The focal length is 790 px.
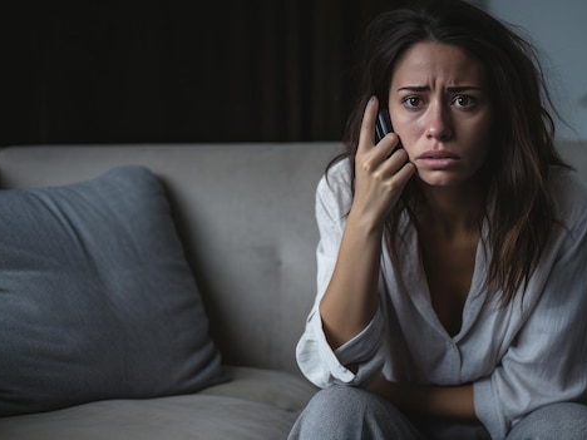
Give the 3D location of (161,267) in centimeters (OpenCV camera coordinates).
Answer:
(-27, 10, 163)

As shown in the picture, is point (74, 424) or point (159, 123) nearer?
point (74, 424)

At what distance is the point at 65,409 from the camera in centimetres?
142

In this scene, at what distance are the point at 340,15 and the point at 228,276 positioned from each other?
1.74 m

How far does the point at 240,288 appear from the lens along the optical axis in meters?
1.79

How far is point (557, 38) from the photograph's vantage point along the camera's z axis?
3.93 m

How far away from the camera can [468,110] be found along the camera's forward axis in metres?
1.18

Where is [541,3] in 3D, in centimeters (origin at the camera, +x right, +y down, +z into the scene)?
(126, -110, 398)

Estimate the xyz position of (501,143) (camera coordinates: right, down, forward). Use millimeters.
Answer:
(333, -123, 1258)

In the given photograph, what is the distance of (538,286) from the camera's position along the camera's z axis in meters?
1.23

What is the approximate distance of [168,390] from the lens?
1534 mm

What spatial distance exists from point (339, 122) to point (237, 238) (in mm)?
1512

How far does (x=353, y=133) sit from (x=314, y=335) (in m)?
0.36

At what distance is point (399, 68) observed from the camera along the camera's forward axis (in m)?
1.24

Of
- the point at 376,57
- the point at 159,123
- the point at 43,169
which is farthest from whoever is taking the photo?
the point at 159,123

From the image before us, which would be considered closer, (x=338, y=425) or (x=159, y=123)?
(x=338, y=425)

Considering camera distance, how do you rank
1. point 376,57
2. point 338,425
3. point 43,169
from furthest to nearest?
point 43,169 → point 376,57 → point 338,425

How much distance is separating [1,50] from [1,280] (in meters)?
1.12

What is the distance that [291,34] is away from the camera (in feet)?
10.1

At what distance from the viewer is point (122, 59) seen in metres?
2.66

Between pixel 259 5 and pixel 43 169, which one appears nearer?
pixel 43 169

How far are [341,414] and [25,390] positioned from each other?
1.98 feet

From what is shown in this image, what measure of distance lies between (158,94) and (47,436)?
175cm
